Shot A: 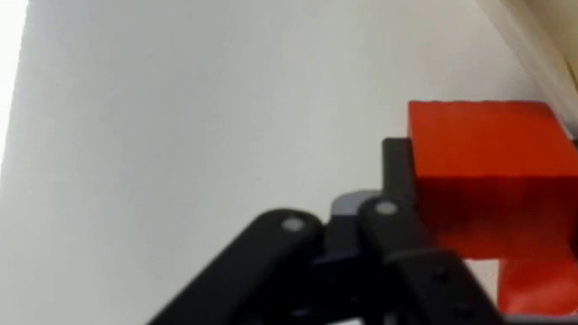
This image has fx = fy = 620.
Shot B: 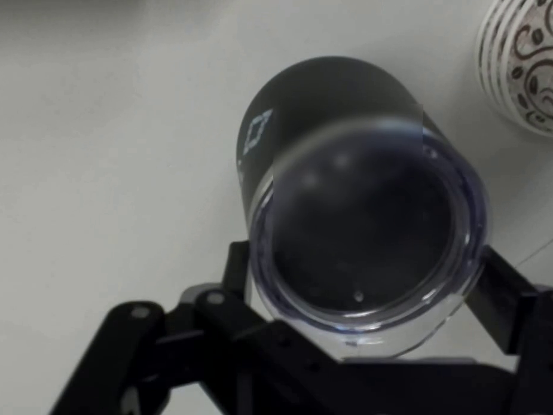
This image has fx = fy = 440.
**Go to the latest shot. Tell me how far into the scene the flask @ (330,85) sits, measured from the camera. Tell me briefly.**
The flask @ (330,85) sits about 169 mm away.

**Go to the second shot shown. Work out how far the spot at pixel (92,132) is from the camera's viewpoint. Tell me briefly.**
I'd say 245 mm.

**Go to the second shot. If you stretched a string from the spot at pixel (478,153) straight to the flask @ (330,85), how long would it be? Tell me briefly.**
My estimate is 150 mm.

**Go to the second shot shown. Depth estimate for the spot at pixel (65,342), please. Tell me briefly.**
313 mm from the camera.

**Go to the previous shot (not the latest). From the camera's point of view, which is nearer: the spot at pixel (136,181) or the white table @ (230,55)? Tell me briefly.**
That's the white table @ (230,55).

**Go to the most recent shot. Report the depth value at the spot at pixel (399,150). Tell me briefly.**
It's roughly 140 mm from the lens.

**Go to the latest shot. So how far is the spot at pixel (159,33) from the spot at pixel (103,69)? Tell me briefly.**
About 36 mm.

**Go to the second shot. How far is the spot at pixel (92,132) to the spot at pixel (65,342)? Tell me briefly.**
Best guess: 162 mm.

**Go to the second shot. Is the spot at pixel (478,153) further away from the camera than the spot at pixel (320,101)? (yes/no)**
yes

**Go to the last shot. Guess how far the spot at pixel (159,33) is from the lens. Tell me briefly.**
It's about 225 mm away.

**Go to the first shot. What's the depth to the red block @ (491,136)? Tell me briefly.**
Maybe 153 mm.

